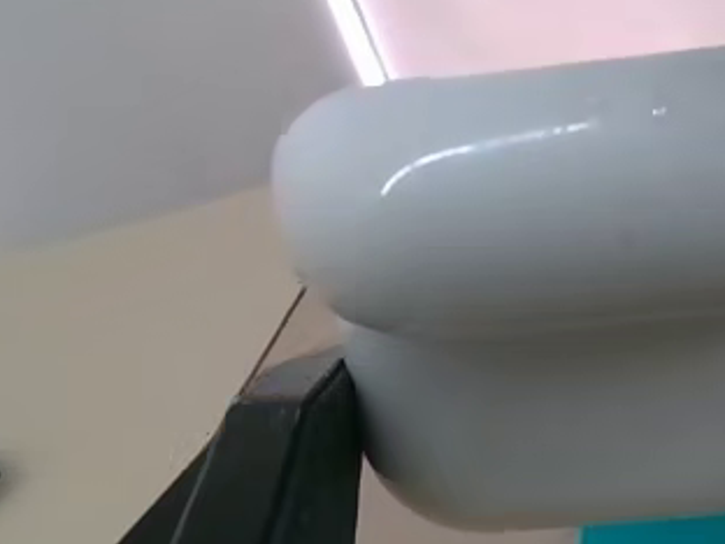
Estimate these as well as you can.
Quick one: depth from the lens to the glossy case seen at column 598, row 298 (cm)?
6.9 centimetres
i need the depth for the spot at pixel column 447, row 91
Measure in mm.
74 millimetres
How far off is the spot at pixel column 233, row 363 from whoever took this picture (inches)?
18.9 inches
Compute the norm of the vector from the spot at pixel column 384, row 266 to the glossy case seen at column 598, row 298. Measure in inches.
0.7 inches
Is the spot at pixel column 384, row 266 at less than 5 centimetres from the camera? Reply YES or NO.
NO
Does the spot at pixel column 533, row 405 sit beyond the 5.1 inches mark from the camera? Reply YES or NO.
NO
